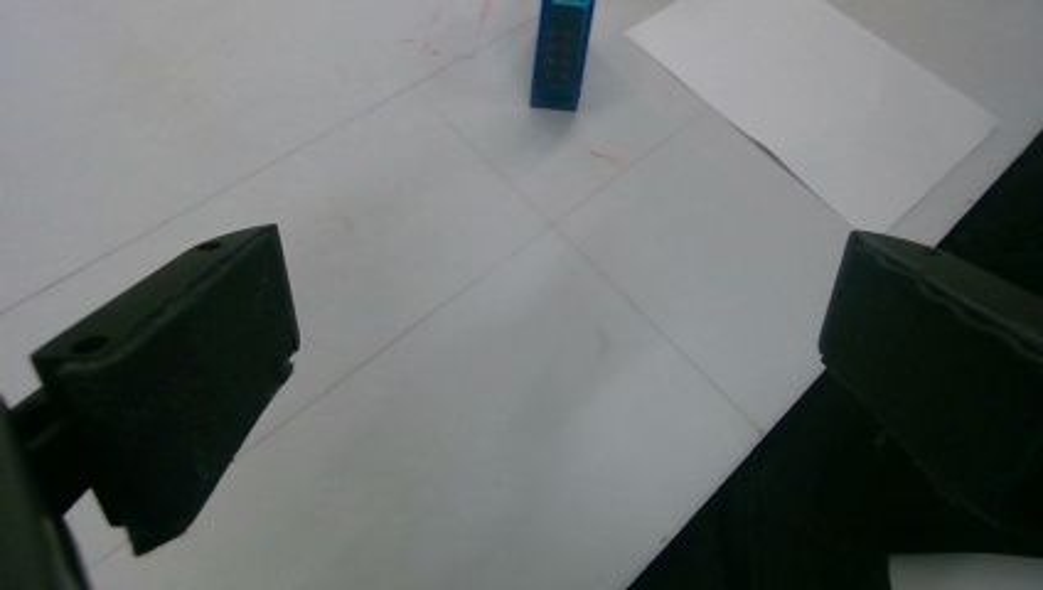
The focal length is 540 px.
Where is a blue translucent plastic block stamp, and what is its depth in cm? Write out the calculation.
Position in the image: (554, 77)
Endpoints: (538, 50), (585, 56)
Apparent span = √((585 − 538)² + (56 − 50)²) = 47 px
Real span ≈ 1.8 cm
Distance = focal length × real span ÷ apparent span = 540 × 1.8 ÷ 47 = 20.7 cm
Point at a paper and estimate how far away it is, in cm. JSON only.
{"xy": [864, 124], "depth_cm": 24.3}
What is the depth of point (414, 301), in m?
0.191
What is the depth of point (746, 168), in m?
0.228
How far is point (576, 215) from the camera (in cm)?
21.1
